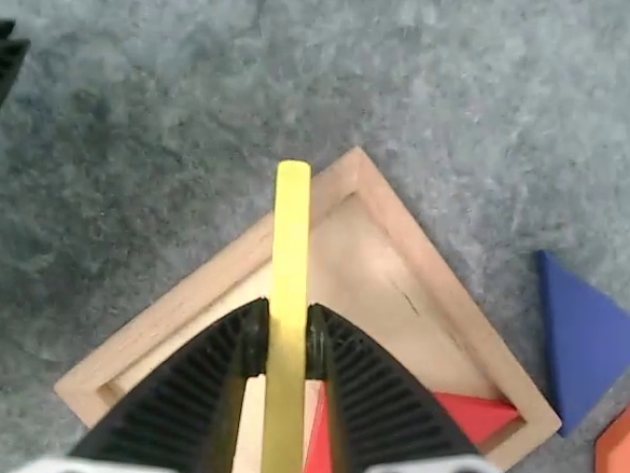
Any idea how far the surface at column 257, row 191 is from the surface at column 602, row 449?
157mm

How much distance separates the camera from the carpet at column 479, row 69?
162mm

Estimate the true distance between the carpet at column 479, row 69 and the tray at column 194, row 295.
119mm

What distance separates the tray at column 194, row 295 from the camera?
156mm

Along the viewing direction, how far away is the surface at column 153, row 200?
155mm

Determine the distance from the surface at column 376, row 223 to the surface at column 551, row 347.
77mm

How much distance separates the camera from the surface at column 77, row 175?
151mm

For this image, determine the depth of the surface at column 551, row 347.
174mm

